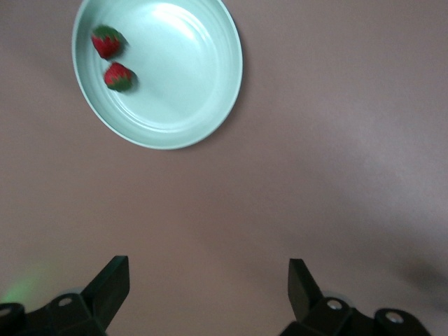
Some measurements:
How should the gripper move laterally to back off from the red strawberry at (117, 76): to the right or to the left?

right

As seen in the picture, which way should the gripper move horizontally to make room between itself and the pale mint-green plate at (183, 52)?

right

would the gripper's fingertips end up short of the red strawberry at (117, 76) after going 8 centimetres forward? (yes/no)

yes

